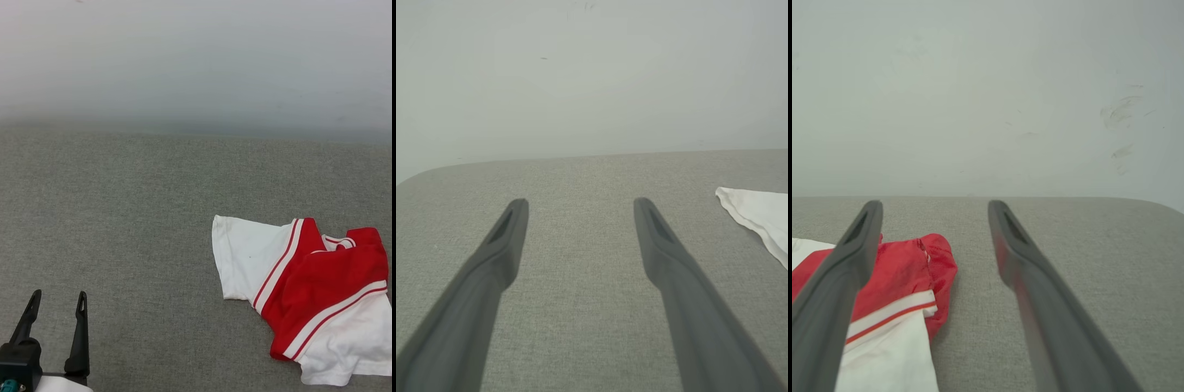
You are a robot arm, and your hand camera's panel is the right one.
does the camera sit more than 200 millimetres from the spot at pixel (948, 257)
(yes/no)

Yes

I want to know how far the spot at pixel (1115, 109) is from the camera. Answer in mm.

Looks like 638 millimetres.

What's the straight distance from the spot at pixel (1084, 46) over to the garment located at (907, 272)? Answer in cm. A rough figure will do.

Approximately 58 centimetres.

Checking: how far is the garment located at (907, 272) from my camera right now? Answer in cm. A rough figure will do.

About 21 centimetres.

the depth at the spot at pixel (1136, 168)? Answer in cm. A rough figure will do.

I'd estimate 70 centimetres.

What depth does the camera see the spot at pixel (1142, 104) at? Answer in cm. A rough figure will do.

It's roughly 64 centimetres from the lens.

